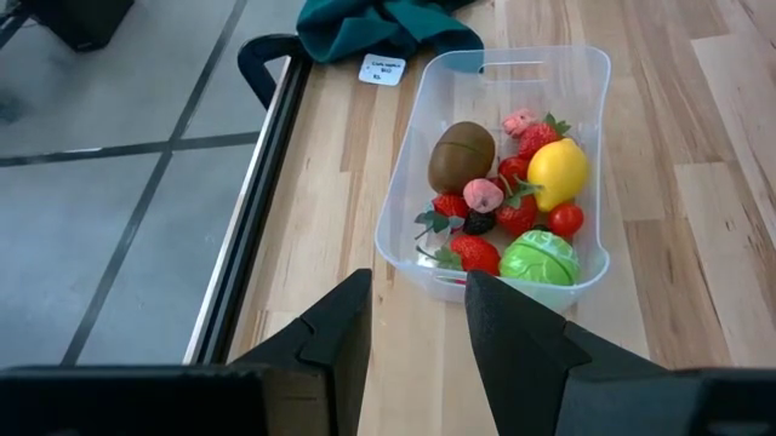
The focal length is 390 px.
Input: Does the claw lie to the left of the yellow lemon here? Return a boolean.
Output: True
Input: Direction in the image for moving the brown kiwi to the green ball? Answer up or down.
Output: Down
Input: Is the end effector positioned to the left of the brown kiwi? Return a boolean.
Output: True
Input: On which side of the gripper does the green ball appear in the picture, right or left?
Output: Right
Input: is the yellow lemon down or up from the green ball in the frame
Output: Up
